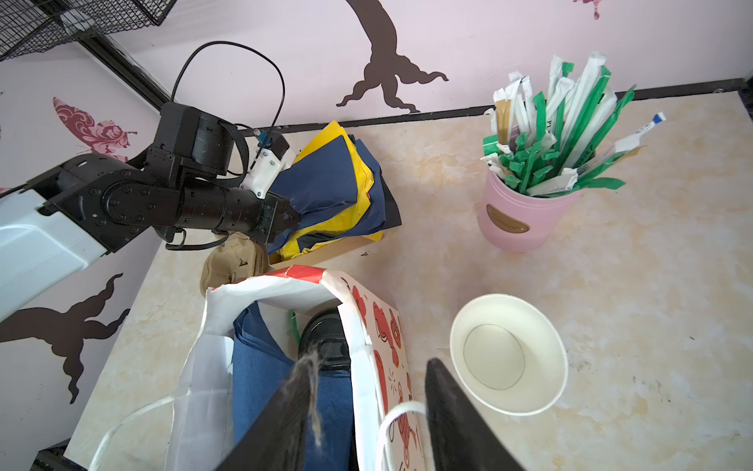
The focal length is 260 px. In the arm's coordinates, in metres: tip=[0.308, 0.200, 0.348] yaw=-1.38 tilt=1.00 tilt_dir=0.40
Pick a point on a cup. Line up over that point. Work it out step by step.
Cup: at (508, 354)
Spot straight below the gripper: (434, 377)
Gap right in the picture ≈ 0.088 m
Gap up in the picture ≈ 0.020 m
Picture right, in the arm's axes = (cos(yaw), sin(yaw)) = (cos(-1.38), sin(-1.38)) = (0.190, -0.982)
Picture up, in the arm's axes = (-sin(yaw), cos(yaw)) = (0.982, 0.190)
Move = gap right × picture right + gap up × picture up = 0.088 × (0.190, -0.982) + 0.020 × (0.982, 0.190) = (0.036, -0.083) m
Goal = tip + move = (0.308, 0.200) + (0.036, -0.083) = (0.344, 0.117) m
Distance to move = √(0.036² + (-0.083)²) = 0.090 m
Already lined up (within 0.02 m)? 0.090 ≥ 0.02, so no
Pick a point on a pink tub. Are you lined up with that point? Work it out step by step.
Pink tub: at (519, 219)
Spot straight below the gripper: (434, 377)
Gap right in the picture ≈ 0.131 m
Gap up in the picture ≈ 0.159 m
Picture right, in the arm's axes = (cos(yaw), sin(yaw)) = (cos(-1.38), sin(-1.38)) = (0.190, -0.982)
Picture up, in the arm's axes = (-sin(yaw), cos(yaw)) = (0.982, 0.190)
Move = gap right × picture right + gap up × picture up = 0.131 × (0.190, -0.982) + 0.159 × (0.982, 0.190) = (0.181, -0.098) m
Goal = tip + move = (0.308, 0.200) + (0.181, -0.098) = (0.489, 0.102) m
Distance to move = √(0.181² + (-0.098)²) = 0.206 m
Lined up (within 0.02 m)? 0.206 ≥ 0.02, so no
